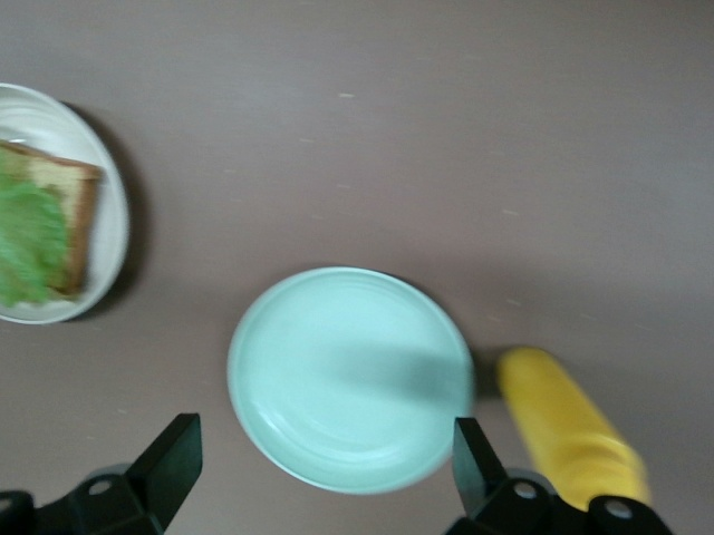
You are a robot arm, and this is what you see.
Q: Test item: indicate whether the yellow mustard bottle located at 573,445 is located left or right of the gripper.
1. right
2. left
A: 1
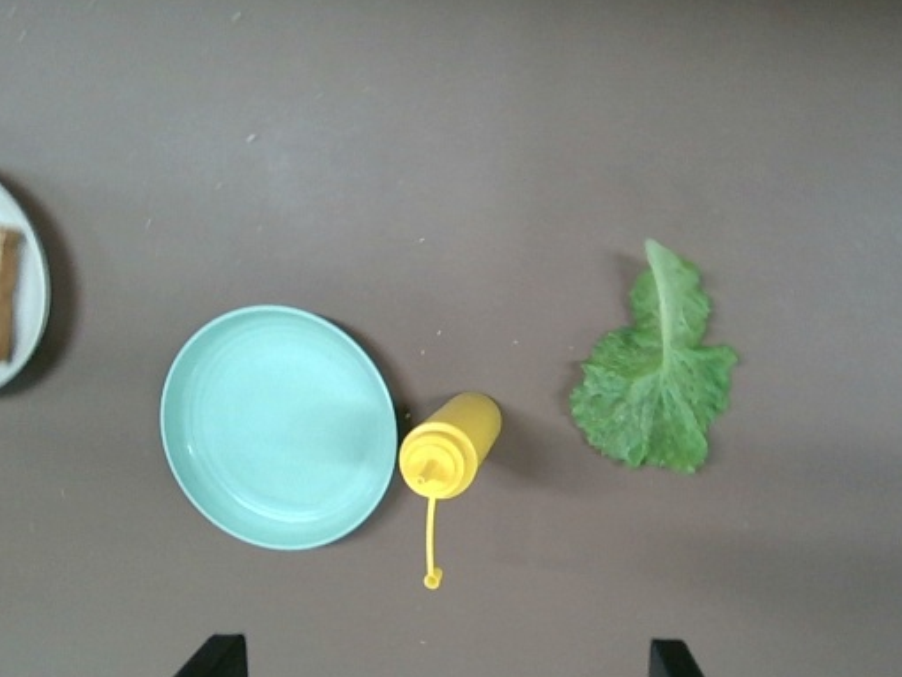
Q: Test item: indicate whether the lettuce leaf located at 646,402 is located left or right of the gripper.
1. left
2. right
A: 2
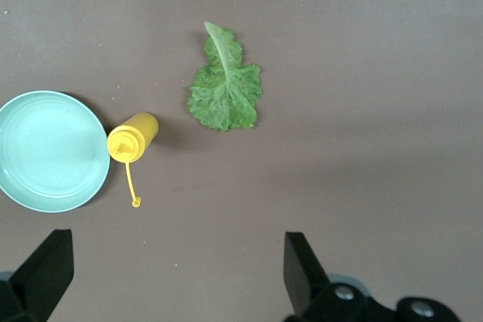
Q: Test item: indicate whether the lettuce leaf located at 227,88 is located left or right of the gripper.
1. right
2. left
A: 1
